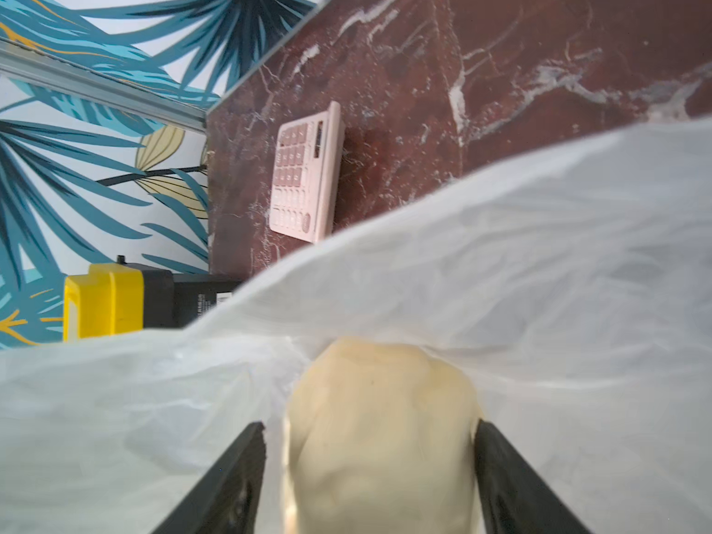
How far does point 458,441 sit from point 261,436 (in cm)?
5.7

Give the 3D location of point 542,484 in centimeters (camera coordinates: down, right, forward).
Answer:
(4.5, 4.2, 6.9)

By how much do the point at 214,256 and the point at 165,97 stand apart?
0.935ft

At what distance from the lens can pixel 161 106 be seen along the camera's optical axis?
1.856ft

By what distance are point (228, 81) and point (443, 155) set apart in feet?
1.420

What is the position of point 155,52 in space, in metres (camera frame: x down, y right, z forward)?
(-0.291, -0.289, 0.457)

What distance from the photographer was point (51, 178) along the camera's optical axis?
0.478m

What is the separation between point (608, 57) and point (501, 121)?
2.41 inches

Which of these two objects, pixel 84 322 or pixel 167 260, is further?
pixel 167 260

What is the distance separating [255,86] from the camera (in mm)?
443

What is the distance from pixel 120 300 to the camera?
32.5 centimetres

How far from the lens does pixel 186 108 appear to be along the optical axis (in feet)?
1.939

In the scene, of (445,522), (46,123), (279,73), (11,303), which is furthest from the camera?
(46,123)

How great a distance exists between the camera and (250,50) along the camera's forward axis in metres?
0.451

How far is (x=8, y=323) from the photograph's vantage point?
44.0 cm

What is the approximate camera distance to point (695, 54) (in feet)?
0.479

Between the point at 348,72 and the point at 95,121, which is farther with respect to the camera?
the point at 95,121

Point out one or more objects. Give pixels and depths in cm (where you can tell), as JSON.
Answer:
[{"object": "marbled table", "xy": [554, 61], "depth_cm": 18.8}, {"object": "leaf-printed wall", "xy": [3, 157], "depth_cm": 44.4}, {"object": "yellow-and-black box", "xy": [113, 300], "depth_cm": 32.4}, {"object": "cream pear", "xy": [381, 449], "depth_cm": 8.5}, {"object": "white plastic bag", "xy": [602, 286]}, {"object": "pink calculator", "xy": [307, 171], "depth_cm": 31.8}]
